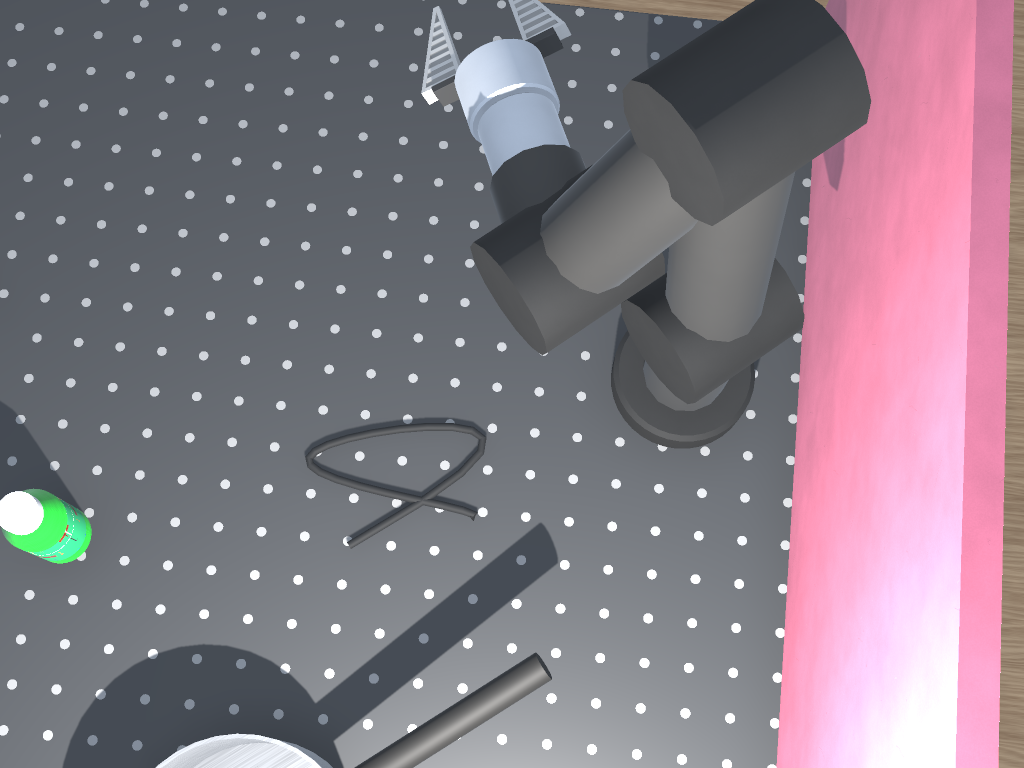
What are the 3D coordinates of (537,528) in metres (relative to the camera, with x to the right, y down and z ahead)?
(0.020, 0.115, 1.127)

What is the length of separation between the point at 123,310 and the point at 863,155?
604 mm

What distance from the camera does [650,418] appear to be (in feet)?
3.655

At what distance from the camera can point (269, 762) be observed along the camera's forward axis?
1075 mm

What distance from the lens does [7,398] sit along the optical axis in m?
1.150

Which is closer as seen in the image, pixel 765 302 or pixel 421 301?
pixel 765 302

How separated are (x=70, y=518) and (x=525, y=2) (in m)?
0.512

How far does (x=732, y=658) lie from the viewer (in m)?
1.102

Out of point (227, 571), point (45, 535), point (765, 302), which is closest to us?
point (765, 302)

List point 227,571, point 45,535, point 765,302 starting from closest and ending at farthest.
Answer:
point 765,302 < point 45,535 < point 227,571

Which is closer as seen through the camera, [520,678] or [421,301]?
[520,678]

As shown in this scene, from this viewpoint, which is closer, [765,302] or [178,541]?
[765,302]

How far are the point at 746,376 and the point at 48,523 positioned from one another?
545mm

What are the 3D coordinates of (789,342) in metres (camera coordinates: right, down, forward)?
(0.229, -0.034, 1.167)

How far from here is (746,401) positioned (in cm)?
112.0

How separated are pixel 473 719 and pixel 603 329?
0.352 meters

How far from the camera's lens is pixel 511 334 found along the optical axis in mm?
1167

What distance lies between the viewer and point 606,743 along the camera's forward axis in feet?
3.560

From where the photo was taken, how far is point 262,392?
3.782ft

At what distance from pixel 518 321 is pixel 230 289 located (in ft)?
1.150

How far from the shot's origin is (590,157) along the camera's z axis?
120.8cm

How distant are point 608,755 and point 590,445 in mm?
243

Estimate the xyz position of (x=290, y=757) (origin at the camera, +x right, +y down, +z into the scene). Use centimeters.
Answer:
(-16.9, 28.5, 107.6)
